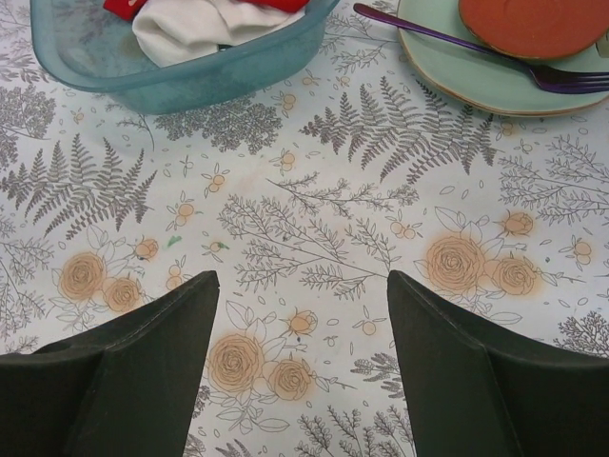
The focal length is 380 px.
Input: Who's farther from the camera here, the spot at column 419, row 115 or the spot at column 187, row 406?
Output: the spot at column 419, row 115
Input: Who's farther from the camera here, the spot at column 526, row 347 or the spot at column 76, row 149?
Output: the spot at column 76, row 149
Input: Who's farther from the camera here, the spot at column 19, row 136 or the spot at column 360, row 302?
Output: the spot at column 19, row 136
Input: Kindly provide the distance between the spot at column 419, row 115 and the spot at column 281, row 329. Roughly is fine.
Output: 205 mm
Input: Could you check if the spot at column 281, row 329 is closer to the camera than 600 mm? (Y/N)
Output: Y
